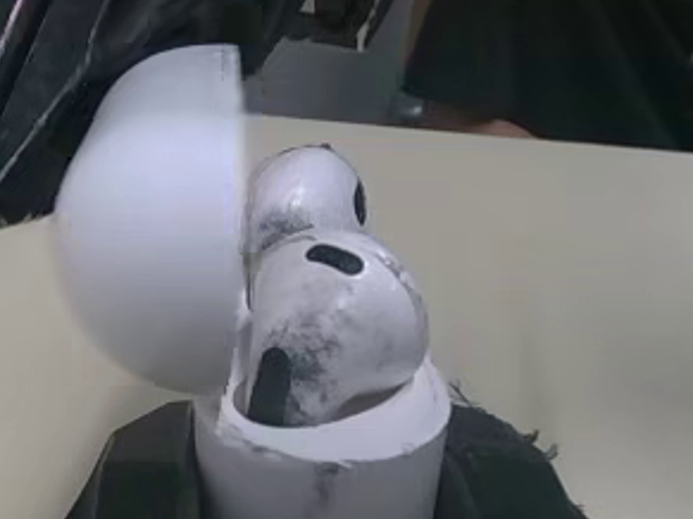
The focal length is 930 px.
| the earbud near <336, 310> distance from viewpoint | 69 millimeters |
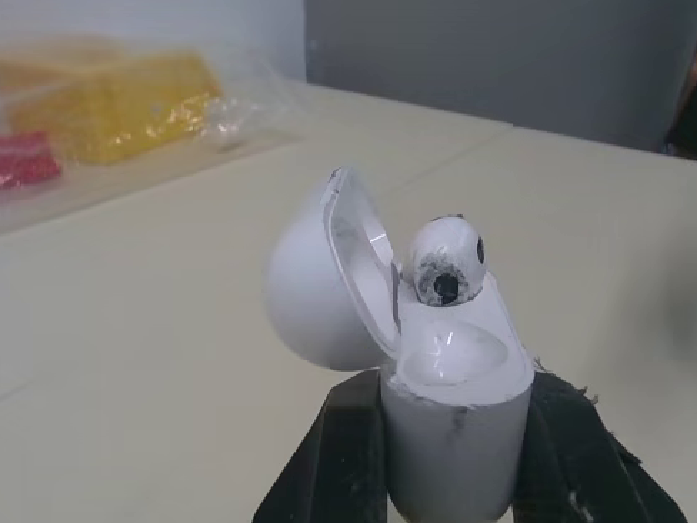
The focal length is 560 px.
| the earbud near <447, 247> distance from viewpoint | 81 millimeters |
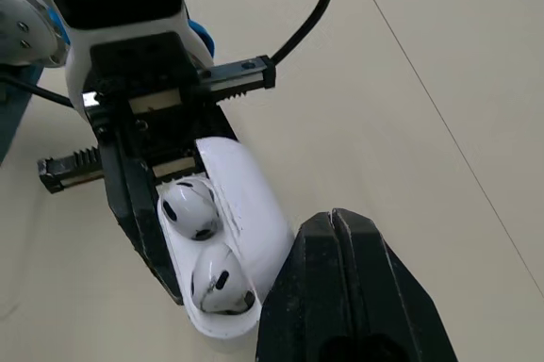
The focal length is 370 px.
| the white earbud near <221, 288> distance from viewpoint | 83 millimeters |
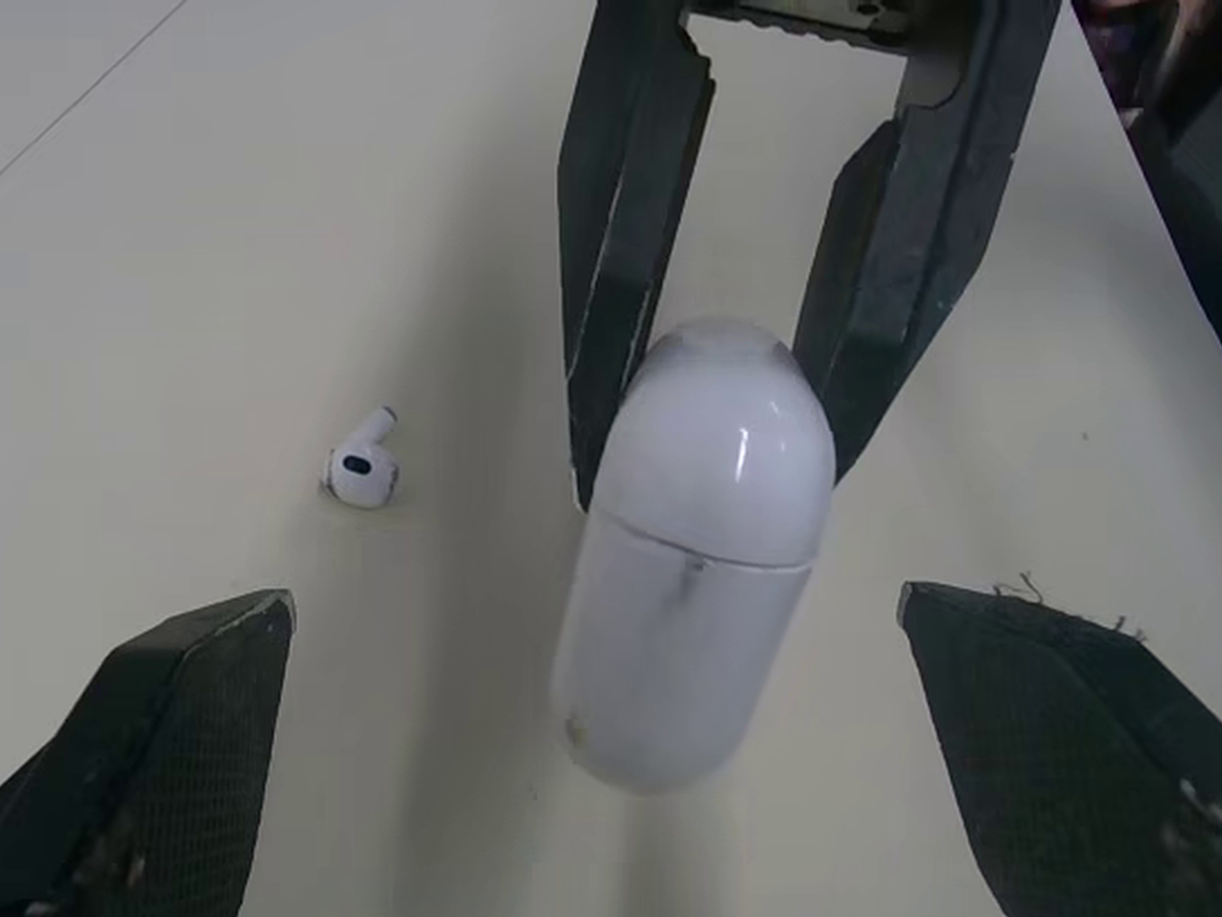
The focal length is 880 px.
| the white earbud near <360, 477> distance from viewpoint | 199 millimeters |
